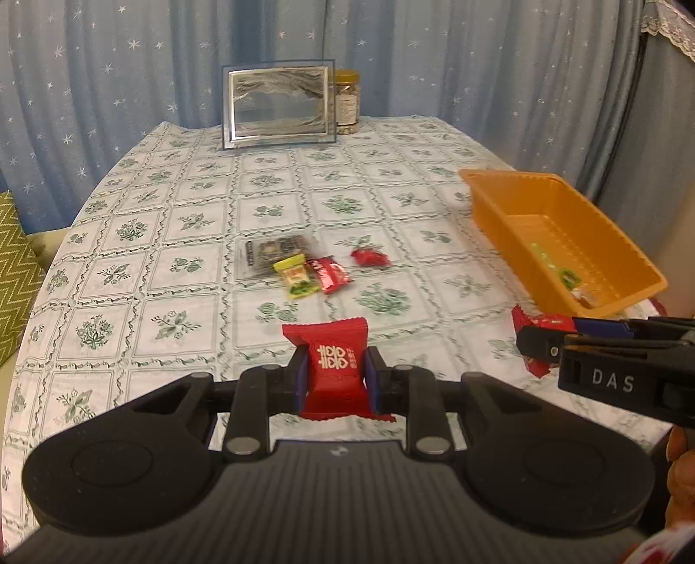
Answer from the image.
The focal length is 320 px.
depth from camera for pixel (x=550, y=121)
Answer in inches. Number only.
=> 38.4
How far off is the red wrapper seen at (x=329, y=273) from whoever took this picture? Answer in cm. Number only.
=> 31.8
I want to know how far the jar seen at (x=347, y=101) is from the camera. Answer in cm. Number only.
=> 61.0
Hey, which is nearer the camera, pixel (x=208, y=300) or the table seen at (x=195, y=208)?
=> pixel (x=208, y=300)
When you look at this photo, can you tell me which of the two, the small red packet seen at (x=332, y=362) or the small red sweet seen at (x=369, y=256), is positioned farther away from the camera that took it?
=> small red sweet
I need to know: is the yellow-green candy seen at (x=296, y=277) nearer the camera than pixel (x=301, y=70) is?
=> yes
